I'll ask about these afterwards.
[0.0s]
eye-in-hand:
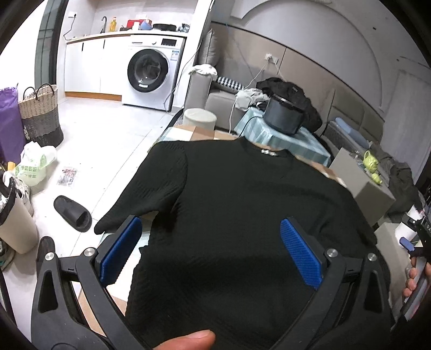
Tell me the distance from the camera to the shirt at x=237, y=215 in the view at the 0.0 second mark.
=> around 39.4cm
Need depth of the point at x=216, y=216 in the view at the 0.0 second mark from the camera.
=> around 37.6cm
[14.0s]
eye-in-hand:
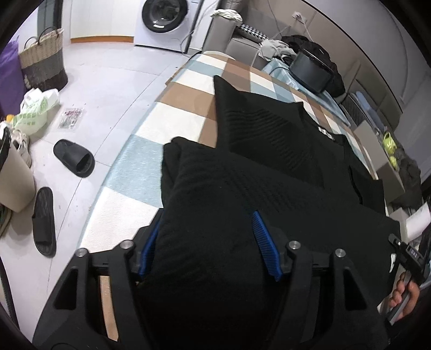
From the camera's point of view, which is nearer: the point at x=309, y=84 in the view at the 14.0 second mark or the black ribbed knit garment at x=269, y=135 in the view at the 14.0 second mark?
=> the black ribbed knit garment at x=269, y=135 in the view at the 14.0 second mark
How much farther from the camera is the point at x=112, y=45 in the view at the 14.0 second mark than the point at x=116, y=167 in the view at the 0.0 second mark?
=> 21.3cm
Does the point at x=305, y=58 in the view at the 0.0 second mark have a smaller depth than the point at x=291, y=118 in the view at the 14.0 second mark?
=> no
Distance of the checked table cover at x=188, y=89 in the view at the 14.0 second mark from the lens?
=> around 25.0cm
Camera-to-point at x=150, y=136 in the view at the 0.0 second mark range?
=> around 155.9cm
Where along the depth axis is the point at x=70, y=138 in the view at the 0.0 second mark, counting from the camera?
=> around 118.5cm
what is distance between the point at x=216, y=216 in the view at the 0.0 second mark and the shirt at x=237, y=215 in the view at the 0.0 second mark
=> around 5.5cm
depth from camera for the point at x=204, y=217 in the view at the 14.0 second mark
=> around 10.8cm
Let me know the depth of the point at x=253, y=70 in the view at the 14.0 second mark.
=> around 40.8cm
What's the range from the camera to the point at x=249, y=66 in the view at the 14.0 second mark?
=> around 42.0cm
